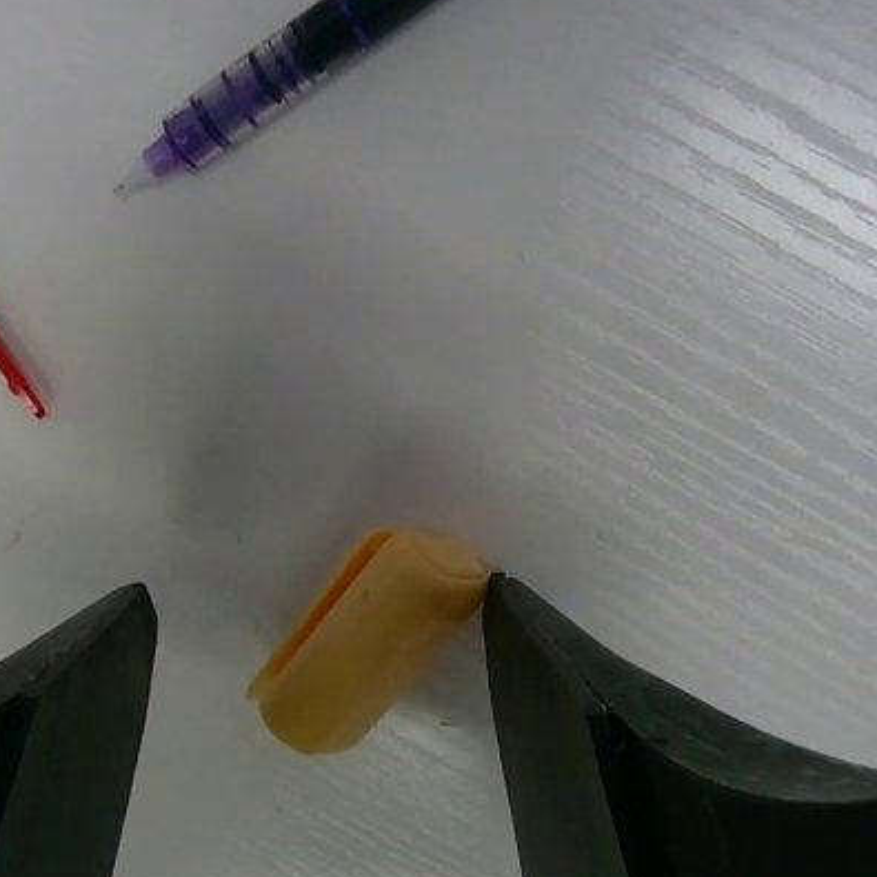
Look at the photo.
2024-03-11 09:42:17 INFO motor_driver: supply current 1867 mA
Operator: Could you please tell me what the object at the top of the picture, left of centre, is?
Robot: A purple and black pen
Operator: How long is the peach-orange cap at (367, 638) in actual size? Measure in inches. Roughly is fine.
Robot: 2 inches.
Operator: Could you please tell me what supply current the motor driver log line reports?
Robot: 1867 mA
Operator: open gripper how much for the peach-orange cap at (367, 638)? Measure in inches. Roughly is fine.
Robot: 1 inch.
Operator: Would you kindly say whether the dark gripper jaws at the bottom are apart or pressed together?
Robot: The gripper jaws are apart.
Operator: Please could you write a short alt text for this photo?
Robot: Gripper over a yellow-orange object on a white surface
